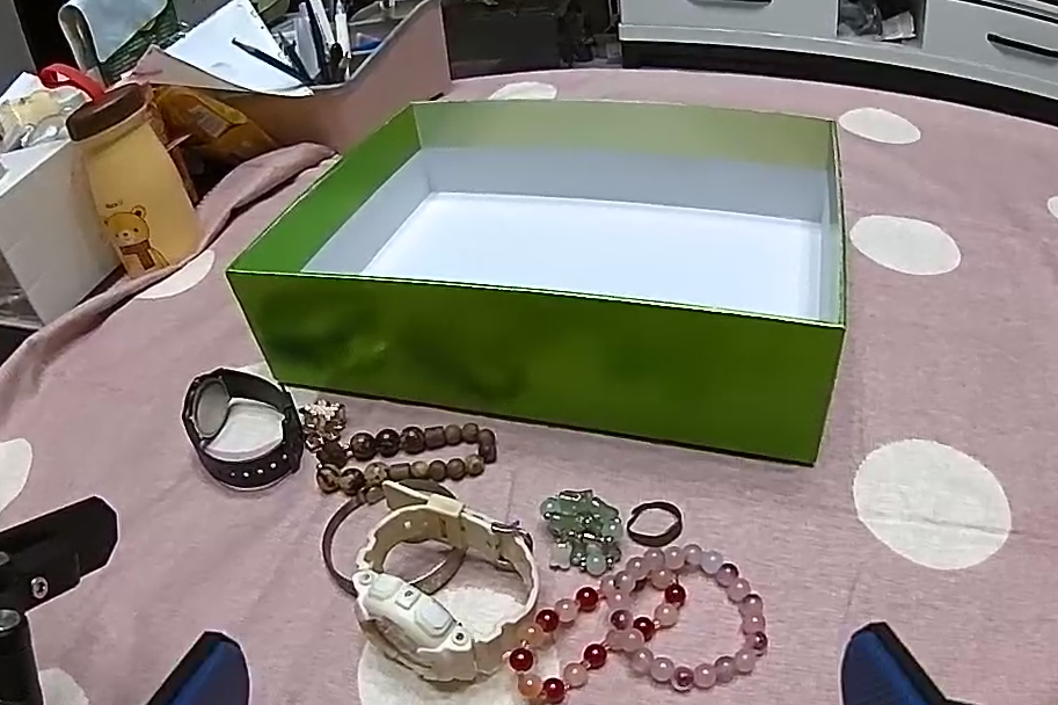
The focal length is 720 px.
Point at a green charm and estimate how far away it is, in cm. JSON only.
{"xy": [588, 528], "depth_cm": 26.9}
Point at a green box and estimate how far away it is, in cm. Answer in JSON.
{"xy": [600, 266], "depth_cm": 40.1}
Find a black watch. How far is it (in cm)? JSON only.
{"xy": [208, 402], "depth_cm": 33.7}
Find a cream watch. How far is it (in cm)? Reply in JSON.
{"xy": [400, 617], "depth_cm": 21.6}
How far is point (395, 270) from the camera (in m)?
0.421
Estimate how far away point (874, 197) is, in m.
0.437
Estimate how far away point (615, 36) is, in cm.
185.1
